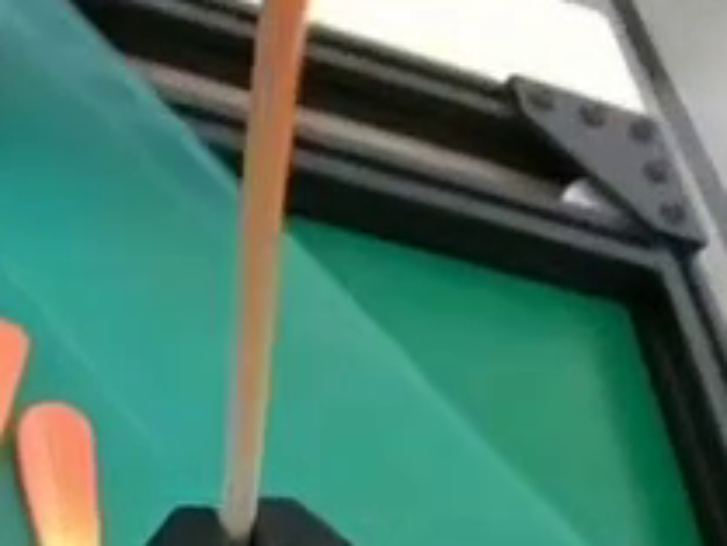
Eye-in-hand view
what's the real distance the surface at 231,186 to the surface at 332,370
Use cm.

4.4 centimetres

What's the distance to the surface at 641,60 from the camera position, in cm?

251.4 centimetres

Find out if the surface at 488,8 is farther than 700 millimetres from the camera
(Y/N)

N

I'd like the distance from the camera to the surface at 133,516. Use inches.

9.4 inches

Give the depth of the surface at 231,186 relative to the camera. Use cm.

23.9 centimetres

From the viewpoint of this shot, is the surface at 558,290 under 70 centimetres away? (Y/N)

Y

